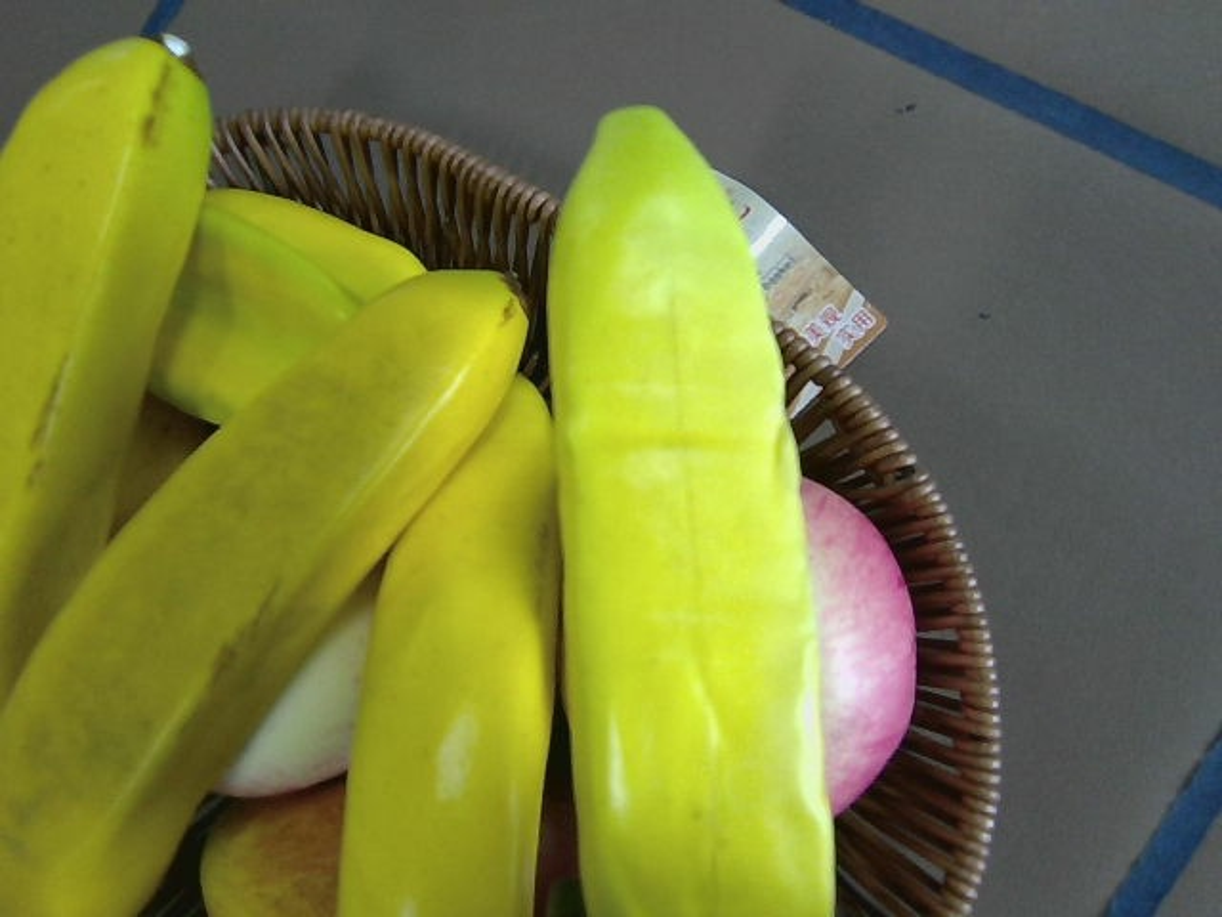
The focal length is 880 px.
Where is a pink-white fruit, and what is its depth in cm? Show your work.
Pixel: (867, 629)
Edge pixels: (853, 505), (877, 777)
Size in the image = sqrt((877 - 853)^2 + (777 - 505)^2) = 273 px
Physical size: about 5.6 cm
Distance = focal length * physical size / size in the image = 880 * 5.6 / 273 = 18.1 cm
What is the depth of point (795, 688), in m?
0.118
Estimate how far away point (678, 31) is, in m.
0.272
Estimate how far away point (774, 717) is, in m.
0.116
